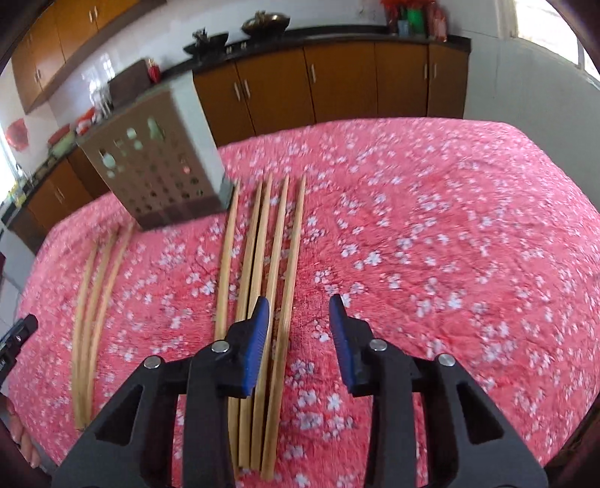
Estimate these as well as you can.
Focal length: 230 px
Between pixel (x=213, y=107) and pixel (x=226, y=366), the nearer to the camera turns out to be pixel (x=226, y=366).
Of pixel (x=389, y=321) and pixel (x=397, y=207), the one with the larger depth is pixel (x=397, y=207).
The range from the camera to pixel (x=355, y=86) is 111cm.
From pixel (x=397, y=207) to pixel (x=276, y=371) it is 17cm.
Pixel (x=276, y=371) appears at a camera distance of 13cm.
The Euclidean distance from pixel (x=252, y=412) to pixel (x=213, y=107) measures 142cm.
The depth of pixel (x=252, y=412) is 11cm.
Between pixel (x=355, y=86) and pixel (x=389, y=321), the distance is 141cm.
